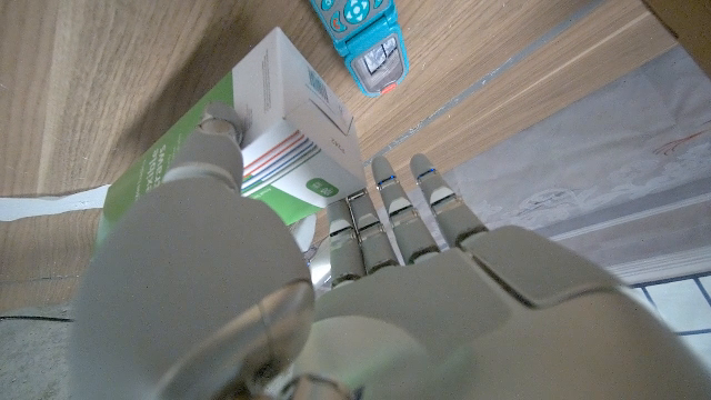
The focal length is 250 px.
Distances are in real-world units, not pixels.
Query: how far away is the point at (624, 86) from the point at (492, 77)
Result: ~31.2 cm
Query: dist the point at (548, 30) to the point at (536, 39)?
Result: ~1.3 cm
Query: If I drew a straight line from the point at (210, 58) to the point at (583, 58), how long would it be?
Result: ~47.2 cm
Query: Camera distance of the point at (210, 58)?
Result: ~19.5 cm
